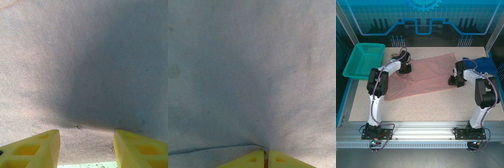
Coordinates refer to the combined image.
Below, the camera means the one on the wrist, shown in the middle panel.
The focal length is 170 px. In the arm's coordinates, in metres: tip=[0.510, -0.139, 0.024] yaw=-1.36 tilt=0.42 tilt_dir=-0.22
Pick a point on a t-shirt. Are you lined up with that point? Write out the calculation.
T-shirt: pixel (264, 58)
Going straight down, the gripper lands at: (263, 153)
Error right in the picture ≈ 0.000 m
Error up in the picture ≈ 0.055 m
Picture right, in the arm's axes = (cos(yaw), sin(yaw)) = (cos(-1.36), sin(-1.36)) = (0.209, -0.978)
Picture up, in the arm's axes = (-sin(yaw), cos(yaw)) = (0.978, 0.209)
Move = error right · picture right + error up · picture up = 0.000 · (0.209, -0.978) + 0.055 · (0.978, 0.209) = (0.054, 0.011) m
Goal = tip + move = (0.510, -0.139) + (0.054, 0.011) = (0.564, -0.128) m
Length of the move = √(0.054² + 0.011²) = 0.055 m
Lined up (within 0.02 m)? 0.055 ≥ 0.02, so no
